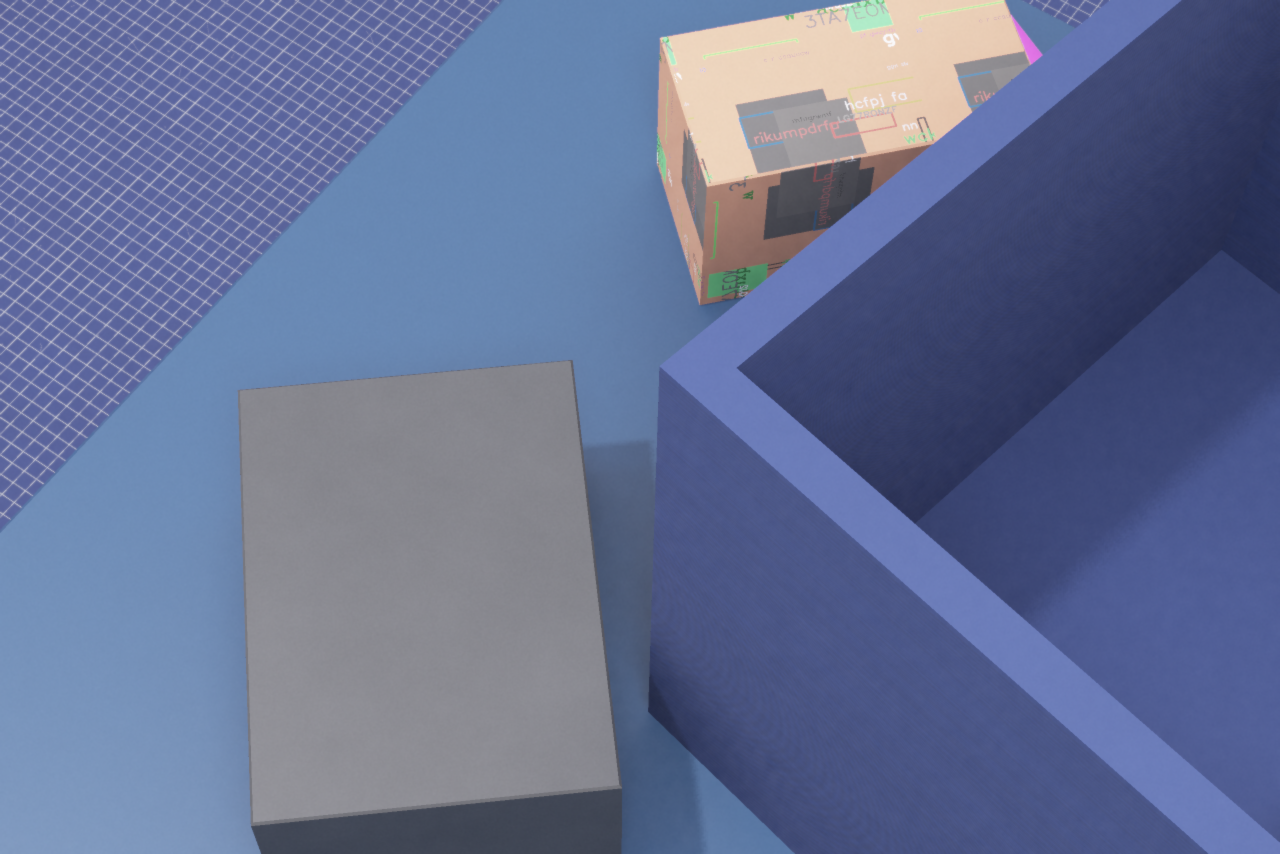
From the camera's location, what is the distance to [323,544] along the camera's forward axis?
0.74 meters

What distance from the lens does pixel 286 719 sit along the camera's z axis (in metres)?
0.71

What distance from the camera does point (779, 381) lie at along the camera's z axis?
2.054 ft

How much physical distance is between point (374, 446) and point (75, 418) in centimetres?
94.3

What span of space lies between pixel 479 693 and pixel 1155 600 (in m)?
0.25

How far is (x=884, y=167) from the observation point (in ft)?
2.69

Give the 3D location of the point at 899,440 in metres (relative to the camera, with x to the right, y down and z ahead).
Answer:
(0.082, 0.004, 0.741)

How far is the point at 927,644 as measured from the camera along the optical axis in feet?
1.90

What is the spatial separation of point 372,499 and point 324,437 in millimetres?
28

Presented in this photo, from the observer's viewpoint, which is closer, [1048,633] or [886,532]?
[886,532]

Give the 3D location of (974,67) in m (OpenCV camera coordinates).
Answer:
(0.119, -0.128, 0.831)

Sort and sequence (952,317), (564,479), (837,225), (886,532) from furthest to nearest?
(564,479)
(952,317)
(837,225)
(886,532)

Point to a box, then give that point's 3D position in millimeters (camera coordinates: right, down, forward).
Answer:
(425, 618), at (-67, 59, 726)

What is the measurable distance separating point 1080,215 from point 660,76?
19.3 cm

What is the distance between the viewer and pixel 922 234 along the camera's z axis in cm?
63.2

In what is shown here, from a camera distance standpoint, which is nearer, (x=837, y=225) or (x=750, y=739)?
(x=837, y=225)

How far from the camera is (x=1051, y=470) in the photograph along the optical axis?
831mm

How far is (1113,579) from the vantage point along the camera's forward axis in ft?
2.66
